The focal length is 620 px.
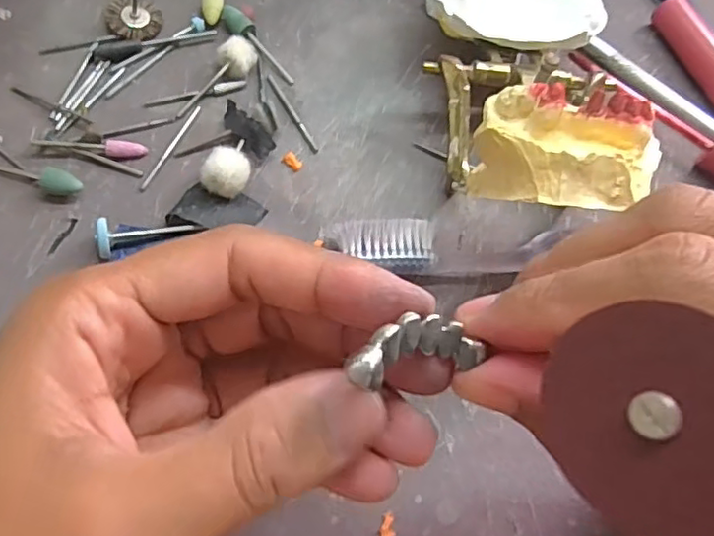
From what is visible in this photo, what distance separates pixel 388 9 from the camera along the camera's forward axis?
29.0 centimetres

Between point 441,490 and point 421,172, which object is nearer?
point 441,490

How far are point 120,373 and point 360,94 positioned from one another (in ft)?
0.56

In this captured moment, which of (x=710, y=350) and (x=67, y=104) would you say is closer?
(x=710, y=350)

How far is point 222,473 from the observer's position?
0.377 feet

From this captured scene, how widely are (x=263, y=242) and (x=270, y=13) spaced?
184mm

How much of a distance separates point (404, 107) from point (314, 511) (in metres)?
0.16

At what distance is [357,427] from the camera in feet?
0.43

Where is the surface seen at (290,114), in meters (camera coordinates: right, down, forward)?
(-0.029, -0.066, 0.256)

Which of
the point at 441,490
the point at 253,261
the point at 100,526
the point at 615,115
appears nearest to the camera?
the point at 100,526

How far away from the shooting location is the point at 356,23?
28.4 centimetres

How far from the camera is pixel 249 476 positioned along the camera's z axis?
116 mm

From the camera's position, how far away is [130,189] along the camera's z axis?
0.23 metres

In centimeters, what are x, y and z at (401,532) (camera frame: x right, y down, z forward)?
(1.2, 8.0, 20.3)

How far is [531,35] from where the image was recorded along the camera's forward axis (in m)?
0.25

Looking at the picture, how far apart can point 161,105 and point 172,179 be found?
0.04 meters

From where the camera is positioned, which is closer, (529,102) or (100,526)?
(100,526)

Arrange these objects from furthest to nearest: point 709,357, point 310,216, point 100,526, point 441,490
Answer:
1. point 310,216
2. point 441,490
3. point 100,526
4. point 709,357

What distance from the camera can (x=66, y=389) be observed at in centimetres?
12.5

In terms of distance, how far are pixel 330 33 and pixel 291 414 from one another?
0.680 feet

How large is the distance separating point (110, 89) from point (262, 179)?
7.8 centimetres

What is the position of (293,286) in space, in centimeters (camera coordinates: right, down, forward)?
(-1.4, 0.3, 13.3)

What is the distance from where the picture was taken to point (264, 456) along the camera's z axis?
0.12m
